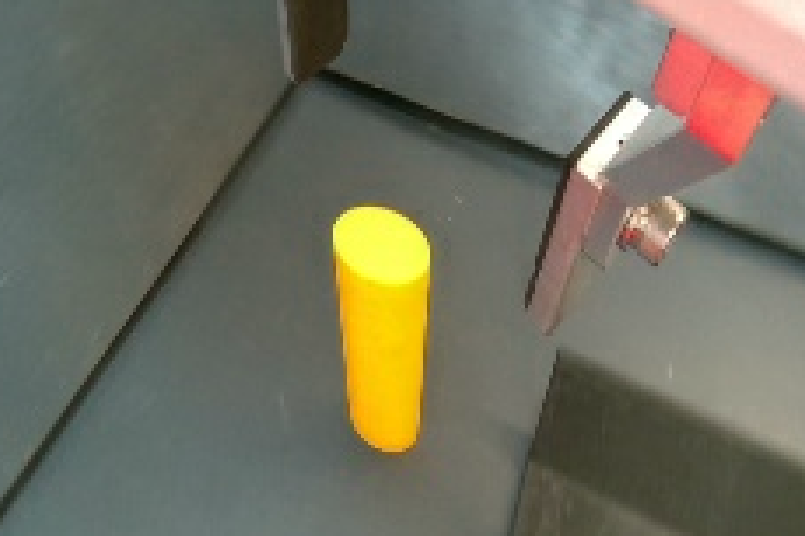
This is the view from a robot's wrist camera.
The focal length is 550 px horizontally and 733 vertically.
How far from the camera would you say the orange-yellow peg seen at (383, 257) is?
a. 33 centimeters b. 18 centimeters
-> b
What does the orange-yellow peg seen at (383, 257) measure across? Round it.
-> 3 centimeters
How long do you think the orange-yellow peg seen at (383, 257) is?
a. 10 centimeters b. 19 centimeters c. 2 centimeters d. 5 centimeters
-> a
